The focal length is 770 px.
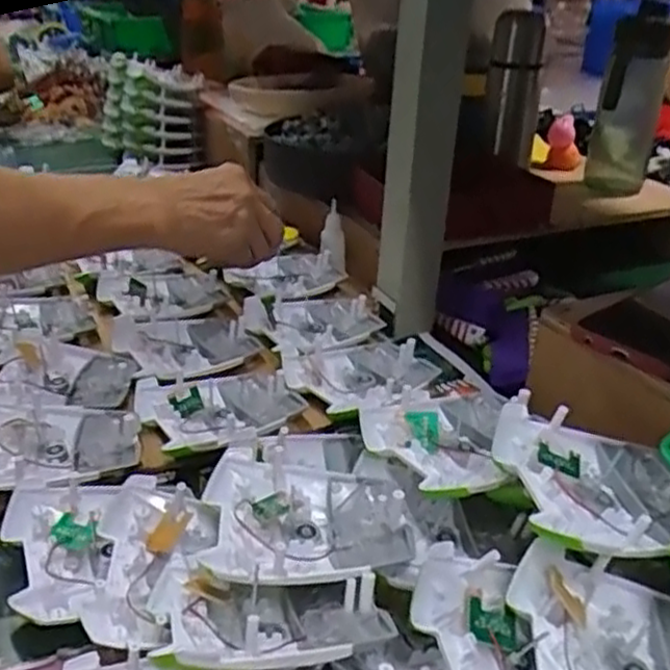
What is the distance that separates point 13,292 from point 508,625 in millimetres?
530

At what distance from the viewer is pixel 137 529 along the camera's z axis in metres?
0.430

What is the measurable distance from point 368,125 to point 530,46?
220 millimetres

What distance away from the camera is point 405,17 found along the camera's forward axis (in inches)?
23.53

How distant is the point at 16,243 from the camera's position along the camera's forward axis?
515 millimetres

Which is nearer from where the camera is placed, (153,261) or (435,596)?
(435,596)

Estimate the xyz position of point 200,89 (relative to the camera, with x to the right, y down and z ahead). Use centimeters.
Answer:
(-19.9, -36.3, 114.1)

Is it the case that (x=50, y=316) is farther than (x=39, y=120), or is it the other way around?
(x=39, y=120)

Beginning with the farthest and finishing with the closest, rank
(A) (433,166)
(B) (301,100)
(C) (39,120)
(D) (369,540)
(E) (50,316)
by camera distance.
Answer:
(C) (39,120) → (B) (301,100) → (E) (50,316) → (A) (433,166) → (D) (369,540)

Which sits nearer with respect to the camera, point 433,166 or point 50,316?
point 433,166

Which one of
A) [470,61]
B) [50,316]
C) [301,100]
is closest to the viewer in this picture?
[50,316]

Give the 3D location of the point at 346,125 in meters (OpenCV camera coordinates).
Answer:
(0.015, -0.263, 0.970)

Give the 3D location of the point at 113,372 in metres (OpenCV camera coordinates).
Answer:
(-0.169, 0.029, 0.586)

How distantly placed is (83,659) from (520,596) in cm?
20.5

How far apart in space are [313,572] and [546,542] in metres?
0.113

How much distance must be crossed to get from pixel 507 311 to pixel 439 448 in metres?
0.285

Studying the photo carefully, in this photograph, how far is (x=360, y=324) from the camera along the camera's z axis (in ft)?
2.233

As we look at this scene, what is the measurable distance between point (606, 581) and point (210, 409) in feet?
0.974

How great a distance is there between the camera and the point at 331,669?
346 millimetres

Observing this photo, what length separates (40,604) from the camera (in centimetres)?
40.0

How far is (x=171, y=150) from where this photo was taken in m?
1.115

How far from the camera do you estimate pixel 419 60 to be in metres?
0.575

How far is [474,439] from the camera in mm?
468
